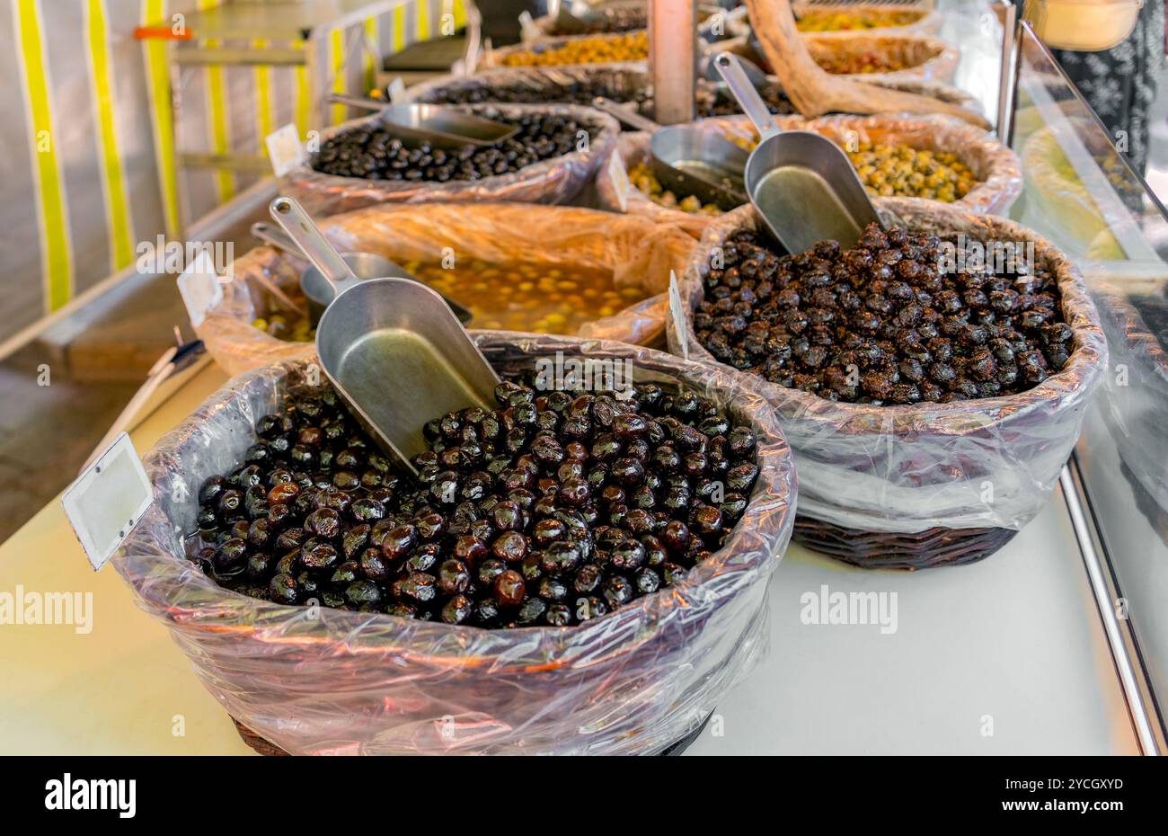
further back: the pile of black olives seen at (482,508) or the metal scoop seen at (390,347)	the metal scoop
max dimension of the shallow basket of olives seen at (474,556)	39.3cm
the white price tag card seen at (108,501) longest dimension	7.6cm
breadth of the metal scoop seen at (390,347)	10.3cm
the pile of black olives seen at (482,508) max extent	35.9cm
